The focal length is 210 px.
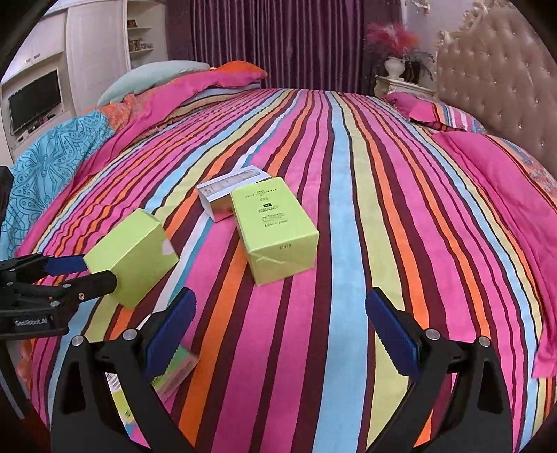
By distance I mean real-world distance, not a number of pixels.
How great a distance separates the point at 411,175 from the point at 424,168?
6.0cm

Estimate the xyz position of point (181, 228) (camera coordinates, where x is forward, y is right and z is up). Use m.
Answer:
(0.241, -0.121, 0.002)

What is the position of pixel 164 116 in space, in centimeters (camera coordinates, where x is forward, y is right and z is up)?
(56.1, -38.7, 37.6)

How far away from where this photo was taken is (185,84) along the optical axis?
0.610m

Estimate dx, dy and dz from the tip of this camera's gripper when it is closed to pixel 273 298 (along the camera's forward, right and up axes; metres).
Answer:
(0.046, -0.008, -0.022)

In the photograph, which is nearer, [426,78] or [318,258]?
[318,258]

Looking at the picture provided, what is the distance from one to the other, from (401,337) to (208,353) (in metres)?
0.138

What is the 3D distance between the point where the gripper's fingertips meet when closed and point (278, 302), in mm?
50

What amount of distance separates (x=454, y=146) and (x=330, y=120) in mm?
379

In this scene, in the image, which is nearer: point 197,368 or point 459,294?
point 197,368

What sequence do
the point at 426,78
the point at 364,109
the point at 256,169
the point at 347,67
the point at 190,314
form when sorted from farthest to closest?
the point at 347,67 > the point at 426,78 > the point at 364,109 > the point at 256,169 > the point at 190,314

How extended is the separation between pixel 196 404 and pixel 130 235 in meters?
0.153

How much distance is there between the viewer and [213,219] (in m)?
0.242

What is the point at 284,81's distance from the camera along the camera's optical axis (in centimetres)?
214.2

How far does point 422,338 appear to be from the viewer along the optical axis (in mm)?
62

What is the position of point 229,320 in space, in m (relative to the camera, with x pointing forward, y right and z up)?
(0.161, -0.042, -0.075)

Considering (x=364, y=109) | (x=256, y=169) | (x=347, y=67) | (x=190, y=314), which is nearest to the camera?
(x=190, y=314)

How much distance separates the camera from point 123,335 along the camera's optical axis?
60mm

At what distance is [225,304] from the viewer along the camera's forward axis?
0.172 metres

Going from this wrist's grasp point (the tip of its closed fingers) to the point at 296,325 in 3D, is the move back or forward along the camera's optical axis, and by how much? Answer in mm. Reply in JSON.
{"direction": "forward", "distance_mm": 28}

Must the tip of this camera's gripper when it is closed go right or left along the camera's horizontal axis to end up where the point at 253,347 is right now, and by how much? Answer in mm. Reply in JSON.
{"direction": "left", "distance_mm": 22}

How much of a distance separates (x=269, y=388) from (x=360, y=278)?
0.124m

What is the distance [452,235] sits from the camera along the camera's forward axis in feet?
0.721

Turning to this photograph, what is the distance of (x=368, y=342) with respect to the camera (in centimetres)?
14.2

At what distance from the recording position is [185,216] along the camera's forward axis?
10.03 inches

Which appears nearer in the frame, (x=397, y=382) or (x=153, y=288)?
(x=397, y=382)

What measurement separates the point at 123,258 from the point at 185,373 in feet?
0.346
